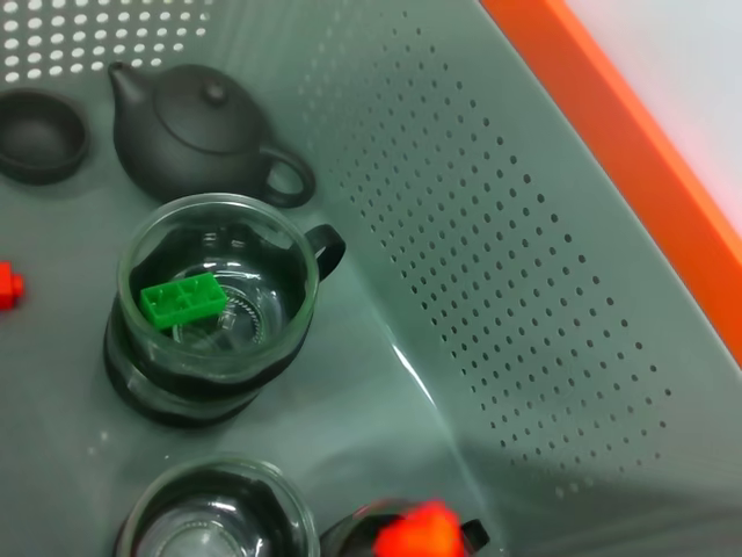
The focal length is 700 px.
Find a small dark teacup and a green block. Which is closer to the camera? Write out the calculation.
Small dark teacup: at (39, 132), depth: about 34.6 cm
Green block: at (181, 298), depth: about 27.8 cm
Depths: 27.8 < 34.6
Closer: green block
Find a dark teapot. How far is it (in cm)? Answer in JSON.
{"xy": [196, 123], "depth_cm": 34.3}
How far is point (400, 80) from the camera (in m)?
0.327
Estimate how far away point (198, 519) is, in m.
0.290
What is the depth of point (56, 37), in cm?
32.0
